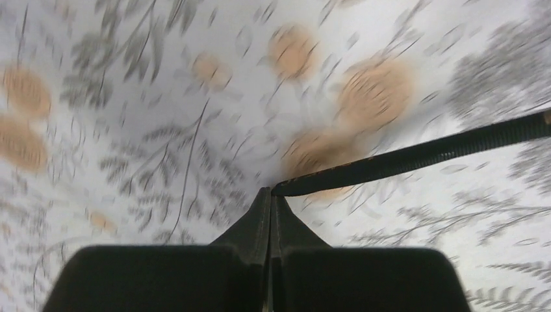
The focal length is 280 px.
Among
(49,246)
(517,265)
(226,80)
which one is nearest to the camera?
(226,80)

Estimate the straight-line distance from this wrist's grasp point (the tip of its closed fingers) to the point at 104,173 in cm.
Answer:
10.3

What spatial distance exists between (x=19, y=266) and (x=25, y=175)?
0.381ft

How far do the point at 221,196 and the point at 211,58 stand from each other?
7.5 centimetres

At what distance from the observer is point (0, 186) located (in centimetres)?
18.9

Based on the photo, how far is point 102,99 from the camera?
14.1 centimetres

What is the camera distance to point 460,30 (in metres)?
0.100

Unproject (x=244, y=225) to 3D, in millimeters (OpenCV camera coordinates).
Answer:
(-11, 22, 94)

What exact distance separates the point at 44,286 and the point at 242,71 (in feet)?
0.915

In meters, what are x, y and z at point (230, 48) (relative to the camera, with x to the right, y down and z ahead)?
(-0.020, -0.046, 0.117)

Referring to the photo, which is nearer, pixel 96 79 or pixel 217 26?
pixel 217 26

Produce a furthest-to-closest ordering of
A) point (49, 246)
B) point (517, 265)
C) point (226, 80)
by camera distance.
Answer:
point (49, 246) > point (517, 265) > point (226, 80)

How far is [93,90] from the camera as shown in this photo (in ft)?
0.456

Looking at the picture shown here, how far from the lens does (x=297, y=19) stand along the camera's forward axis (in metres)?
0.107

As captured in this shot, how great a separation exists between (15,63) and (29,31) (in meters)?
0.022

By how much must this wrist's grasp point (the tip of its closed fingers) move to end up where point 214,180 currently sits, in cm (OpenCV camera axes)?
(-3.2, -0.7, 0.5)

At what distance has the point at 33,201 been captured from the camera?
19.1 centimetres

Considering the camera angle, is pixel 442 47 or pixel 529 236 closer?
pixel 442 47

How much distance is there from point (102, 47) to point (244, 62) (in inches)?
2.65

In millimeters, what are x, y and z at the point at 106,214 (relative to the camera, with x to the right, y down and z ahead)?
(-113, 37, 185)

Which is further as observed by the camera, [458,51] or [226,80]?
[226,80]

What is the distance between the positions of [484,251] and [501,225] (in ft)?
0.060

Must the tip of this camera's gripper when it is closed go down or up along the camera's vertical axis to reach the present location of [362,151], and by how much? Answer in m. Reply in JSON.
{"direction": "up", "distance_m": 0.022}

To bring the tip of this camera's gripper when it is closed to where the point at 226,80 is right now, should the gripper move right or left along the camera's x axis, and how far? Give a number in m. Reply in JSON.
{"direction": "left", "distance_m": 0.020}

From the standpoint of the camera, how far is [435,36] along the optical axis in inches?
4.02

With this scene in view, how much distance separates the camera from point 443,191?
13.3cm

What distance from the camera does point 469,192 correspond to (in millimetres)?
131
